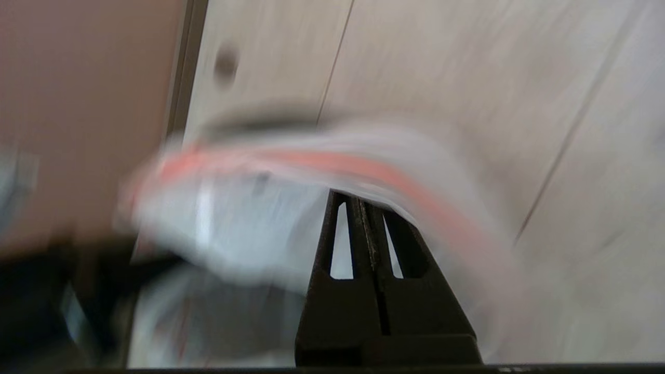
1. So which is further, the spot at pixel (574, 277) or the spot at pixel (391, 40)?
A. the spot at pixel (574, 277)
B. the spot at pixel (391, 40)
B. the spot at pixel (391, 40)
2. Does the spot at pixel (524, 118) lie beyond 20 centimetres of the camera?
A. No
B. Yes
B. Yes
3. What's the distance from my viewpoint to the spot at pixel (460, 104)?
A. 28 centimetres
B. 40 centimetres
C. 57 centimetres
D. 19 centimetres
B. 40 centimetres
4. Distance of the spot at pixel (570, 301) from camera < 71 centimetres?
A. Yes
B. No
A. Yes
